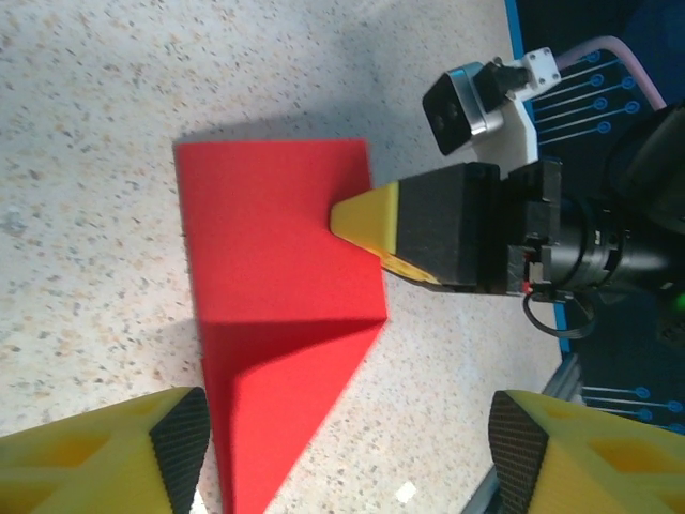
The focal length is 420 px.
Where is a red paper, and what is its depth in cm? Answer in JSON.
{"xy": [291, 300], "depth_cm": 21.7}
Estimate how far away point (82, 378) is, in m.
0.157
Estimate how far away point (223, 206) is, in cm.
20.3
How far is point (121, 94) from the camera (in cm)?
17.9
